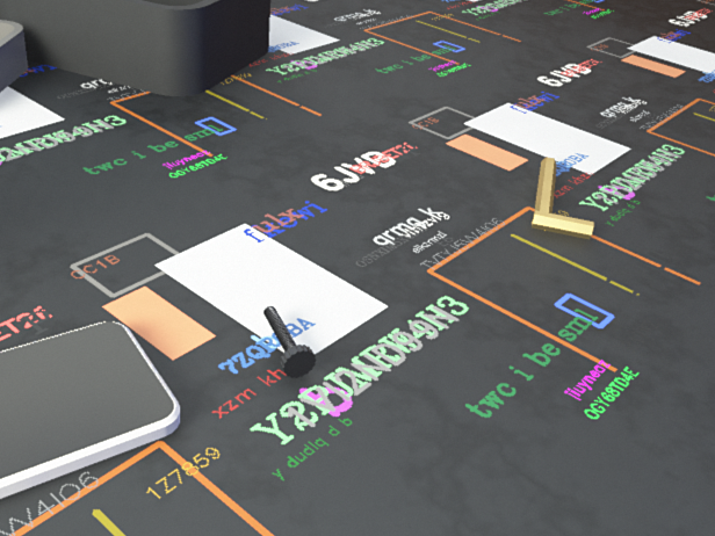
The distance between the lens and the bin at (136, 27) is 54.1 cm.
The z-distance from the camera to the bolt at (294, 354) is 32.8 cm.
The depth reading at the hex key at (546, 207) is 46.1 cm.
